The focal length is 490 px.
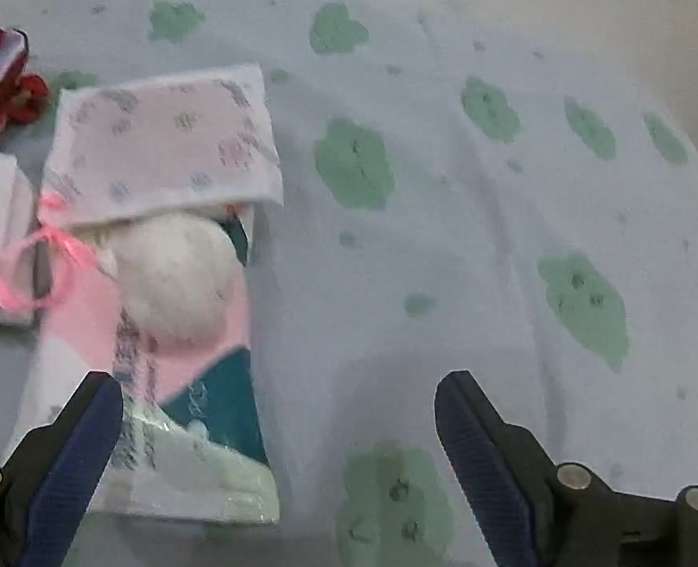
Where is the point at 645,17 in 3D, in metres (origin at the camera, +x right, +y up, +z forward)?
(0.323, 0.263, 0.388)

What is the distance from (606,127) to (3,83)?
1.397ft

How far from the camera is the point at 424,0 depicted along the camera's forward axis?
39.1 cm

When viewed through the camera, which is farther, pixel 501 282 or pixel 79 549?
pixel 501 282

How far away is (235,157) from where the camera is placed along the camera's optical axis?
0.183m

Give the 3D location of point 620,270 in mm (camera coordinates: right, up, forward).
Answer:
(161, 5, 257)

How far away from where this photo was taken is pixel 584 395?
20.3cm

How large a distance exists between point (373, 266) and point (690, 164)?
335 millimetres

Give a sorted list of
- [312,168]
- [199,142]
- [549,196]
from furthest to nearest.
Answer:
[549,196]
[312,168]
[199,142]

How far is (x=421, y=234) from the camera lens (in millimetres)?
241

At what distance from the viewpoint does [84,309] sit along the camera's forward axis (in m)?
0.155

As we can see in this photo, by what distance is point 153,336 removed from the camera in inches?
6.18

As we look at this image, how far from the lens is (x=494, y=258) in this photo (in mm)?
240

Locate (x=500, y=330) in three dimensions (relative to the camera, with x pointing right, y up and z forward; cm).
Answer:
(6.9, -2.2, 21.6)

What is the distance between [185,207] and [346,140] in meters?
0.127

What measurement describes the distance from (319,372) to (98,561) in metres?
0.110

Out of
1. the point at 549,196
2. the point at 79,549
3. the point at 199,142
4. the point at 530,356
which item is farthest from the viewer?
the point at 549,196

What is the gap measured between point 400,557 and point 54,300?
0.153m

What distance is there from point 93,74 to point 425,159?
22.4 centimetres

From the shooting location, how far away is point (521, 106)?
33.3 cm

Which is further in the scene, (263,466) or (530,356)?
(530,356)

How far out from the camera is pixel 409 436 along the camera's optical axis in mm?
181

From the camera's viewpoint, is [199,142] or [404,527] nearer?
[404,527]
